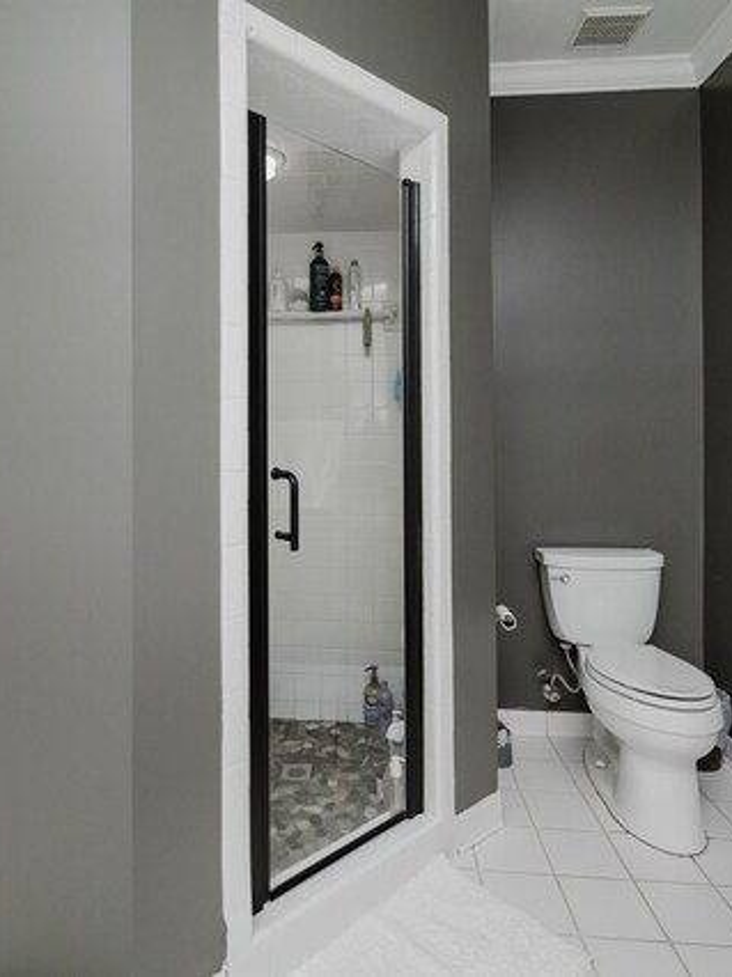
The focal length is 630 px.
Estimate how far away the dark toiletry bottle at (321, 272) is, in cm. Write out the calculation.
Endpoints: (319, 240), (319, 312)
Actual span ≈ 24.2 cm
Span in pixels = 312 - 240 = 72 px
Distance from the camera = focal length * actual span / span in pixels = 630 * 24.2 / 72 = 211.8 cm
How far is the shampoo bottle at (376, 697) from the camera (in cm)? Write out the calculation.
Endpoints: (377, 665), (377, 727)
Actual span ≈ 20.6 cm
Span in pixels = 727 - 665 = 62 px
Distance from the camera = focal length * actual span / span in pixels = 630 * 20.6 / 62 = 209.3 cm
